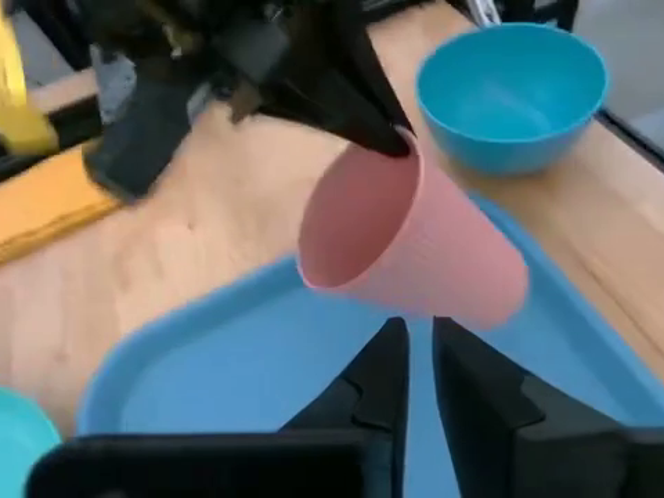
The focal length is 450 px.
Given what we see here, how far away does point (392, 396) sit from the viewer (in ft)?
0.220

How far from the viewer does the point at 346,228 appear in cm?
24.5

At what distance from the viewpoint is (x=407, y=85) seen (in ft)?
1.602

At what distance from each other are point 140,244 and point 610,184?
43.1 cm

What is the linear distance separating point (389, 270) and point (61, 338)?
348 mm

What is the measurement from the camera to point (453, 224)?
0.196 meters

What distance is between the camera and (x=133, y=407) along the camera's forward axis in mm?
347

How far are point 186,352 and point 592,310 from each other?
301mm

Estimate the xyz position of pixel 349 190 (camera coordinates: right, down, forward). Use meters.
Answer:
(0.010, -0.032, 0.243)

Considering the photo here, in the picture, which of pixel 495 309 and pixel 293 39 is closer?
pixel 293 39

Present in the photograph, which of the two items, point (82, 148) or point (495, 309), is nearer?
point (495, 309)

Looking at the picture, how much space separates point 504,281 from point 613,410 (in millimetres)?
120

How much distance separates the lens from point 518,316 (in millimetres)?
313

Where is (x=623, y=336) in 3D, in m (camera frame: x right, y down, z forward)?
(0.199, 0.060, 0.287)

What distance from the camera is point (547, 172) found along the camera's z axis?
379 mm

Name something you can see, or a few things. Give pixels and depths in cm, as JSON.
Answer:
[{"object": "cup", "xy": [403, 242], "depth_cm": 17.8}]

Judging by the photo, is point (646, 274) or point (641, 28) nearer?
point (646, 274)

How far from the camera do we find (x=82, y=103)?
59.0 cm
